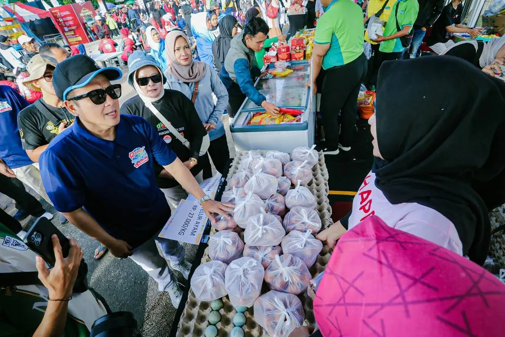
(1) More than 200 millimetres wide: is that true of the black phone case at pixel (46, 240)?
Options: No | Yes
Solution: No
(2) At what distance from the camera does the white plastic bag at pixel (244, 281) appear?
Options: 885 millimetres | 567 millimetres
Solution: 885 millimetres
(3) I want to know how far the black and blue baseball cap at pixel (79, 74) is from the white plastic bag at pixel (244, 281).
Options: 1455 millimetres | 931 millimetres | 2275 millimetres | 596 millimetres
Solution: 931 millimetres
